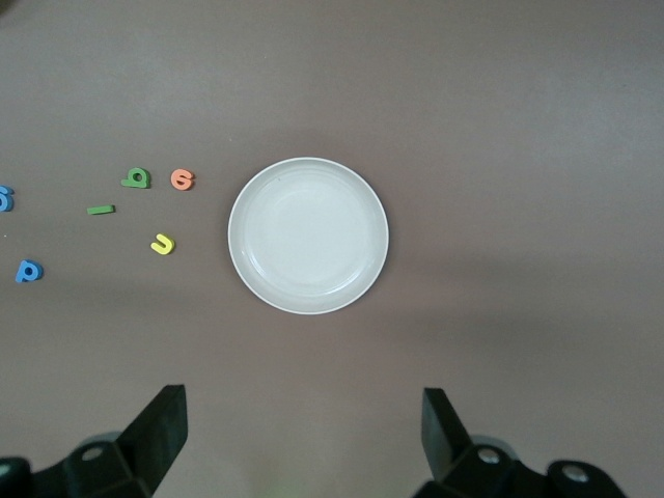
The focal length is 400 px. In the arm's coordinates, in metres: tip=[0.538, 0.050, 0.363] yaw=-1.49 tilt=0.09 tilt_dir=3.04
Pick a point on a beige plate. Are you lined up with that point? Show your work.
Beige plate: pixel (308, 236)
Spot straight below the gripper: (327, 240)
Gap right in the picture ~ -0.025 m
Gap up in the picture ~ 0.005 m
Picture right, in the arm's axes = (cos(yaw), sin(yaw)) = (cos(-1.49), sin(-1.49)) = (0.081, -0.997)
Picture up, in the arm's axes = (-sin(yaw), cos(yaw)) = (0.997, 0.081)
Move = gap right * picture right + gap up * picture up = -0.025 * (0.081, -0.997) + 0.005 * (0.997, 0.081) = (0.003, 0.025) m
Target = tip + move = (0.538, 0.050) + (0.003, 0.025) = (0.541, 0.075) m
Distance to move = sqrt(0.003**2 + 0.025**2) = 0.025 m
Lined up (within 0.02 m)? 0.025 >= 0.02, so no
